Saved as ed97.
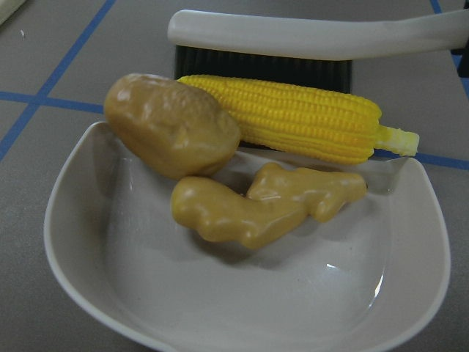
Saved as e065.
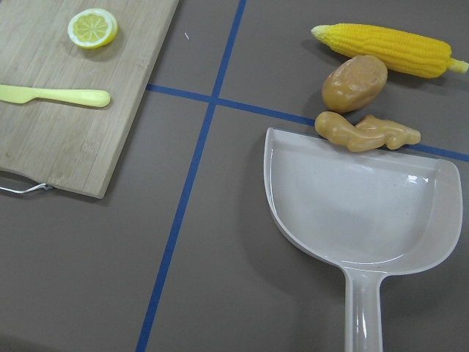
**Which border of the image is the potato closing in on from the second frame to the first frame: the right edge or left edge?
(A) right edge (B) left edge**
B

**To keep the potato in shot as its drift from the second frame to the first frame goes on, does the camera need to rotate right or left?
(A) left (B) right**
A

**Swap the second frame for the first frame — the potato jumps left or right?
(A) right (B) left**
B

